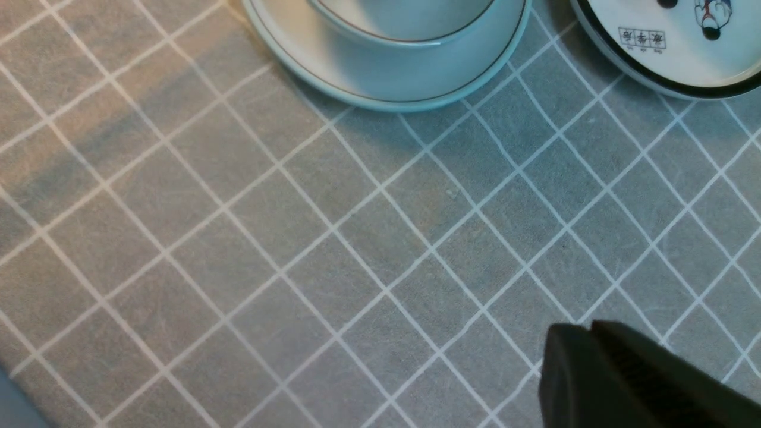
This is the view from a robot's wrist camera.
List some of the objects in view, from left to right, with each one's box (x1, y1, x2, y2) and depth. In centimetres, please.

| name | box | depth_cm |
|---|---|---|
| white plate with black rim | [243, 0, 532, 112] | 31.4 |
| light blue bowl | [309, 0, 499, 48] | 28.4 |
| white plate with black rim | [571, 0, 761, 99] | 37.6 |

